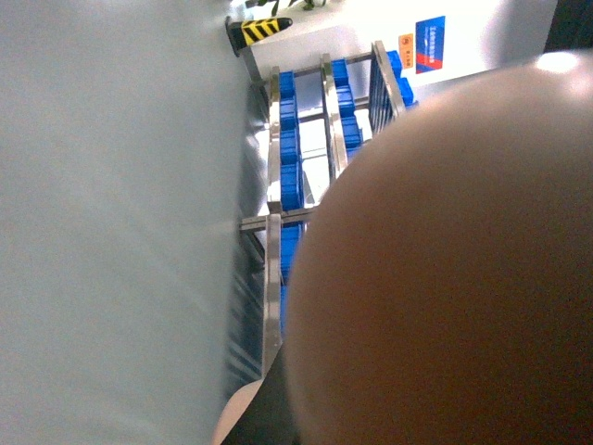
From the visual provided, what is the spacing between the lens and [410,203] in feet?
0.203

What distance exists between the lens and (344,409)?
2.47 inches

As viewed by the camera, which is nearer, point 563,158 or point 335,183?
point 563,158

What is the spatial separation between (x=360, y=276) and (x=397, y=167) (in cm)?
2.1

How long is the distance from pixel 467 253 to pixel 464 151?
17mm

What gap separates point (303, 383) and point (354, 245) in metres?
0.028

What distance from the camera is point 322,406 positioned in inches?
2.59

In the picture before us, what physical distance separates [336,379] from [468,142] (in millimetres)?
46

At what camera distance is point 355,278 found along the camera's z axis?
2.51 inches

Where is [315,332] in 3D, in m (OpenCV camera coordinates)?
(0.002, 0.019, 0.068)

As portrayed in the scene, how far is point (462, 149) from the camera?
61mm

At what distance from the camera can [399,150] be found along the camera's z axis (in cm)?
6.8

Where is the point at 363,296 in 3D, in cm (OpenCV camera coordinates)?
(0.9, 1.1, 6.1)

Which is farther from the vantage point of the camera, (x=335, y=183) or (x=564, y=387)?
(x=335, y=183)

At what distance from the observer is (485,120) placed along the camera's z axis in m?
0.062

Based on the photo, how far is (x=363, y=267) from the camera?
63mm

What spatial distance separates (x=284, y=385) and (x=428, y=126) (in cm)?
5.9

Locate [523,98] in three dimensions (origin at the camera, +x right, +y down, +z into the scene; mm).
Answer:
(36, -22, 62)

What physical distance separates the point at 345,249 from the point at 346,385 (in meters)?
0.023

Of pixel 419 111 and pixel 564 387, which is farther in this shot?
pixel 419 111

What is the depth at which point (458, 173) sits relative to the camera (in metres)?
0.060
